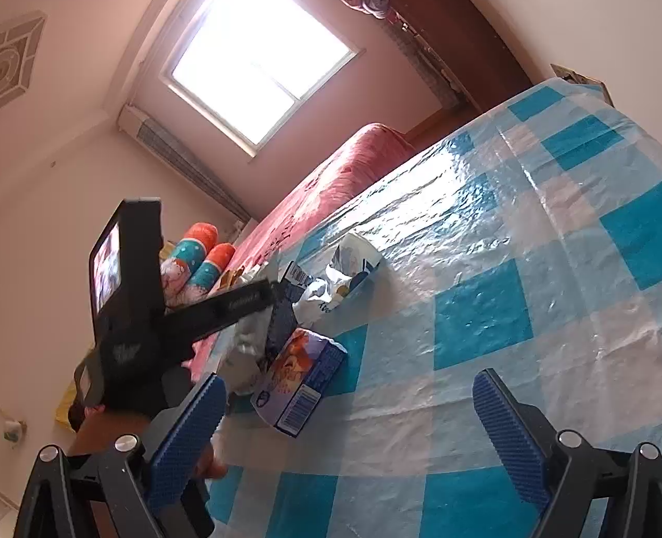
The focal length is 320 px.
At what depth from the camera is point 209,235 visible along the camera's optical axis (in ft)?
7.810

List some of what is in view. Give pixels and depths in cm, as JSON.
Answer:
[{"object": "orange-and-purple carton", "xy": [298, 379], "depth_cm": 20.5}]

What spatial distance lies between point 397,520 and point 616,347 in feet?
0.396

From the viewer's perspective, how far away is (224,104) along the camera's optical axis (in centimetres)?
271.6

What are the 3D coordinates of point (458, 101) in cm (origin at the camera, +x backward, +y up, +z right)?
(-210.0, 132.0, 96.2)

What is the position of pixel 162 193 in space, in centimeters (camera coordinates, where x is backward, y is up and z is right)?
(-297.1, 80.9, -178.0)

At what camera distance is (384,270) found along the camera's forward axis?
26.0 centimetres

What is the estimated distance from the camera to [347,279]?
0.848 feet

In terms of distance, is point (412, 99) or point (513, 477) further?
point (412, 99)

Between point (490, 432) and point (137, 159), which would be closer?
point (490, 432)

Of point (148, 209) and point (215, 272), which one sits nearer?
point (148, 209)

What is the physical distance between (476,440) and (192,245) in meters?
2.403

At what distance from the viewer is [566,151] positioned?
0.173 m

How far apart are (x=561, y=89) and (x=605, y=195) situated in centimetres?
18.5

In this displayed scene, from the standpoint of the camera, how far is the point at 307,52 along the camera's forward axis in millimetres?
2243

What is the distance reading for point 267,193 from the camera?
10.360 feet

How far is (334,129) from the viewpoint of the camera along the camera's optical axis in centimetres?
260.4

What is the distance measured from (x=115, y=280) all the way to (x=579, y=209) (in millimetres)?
266
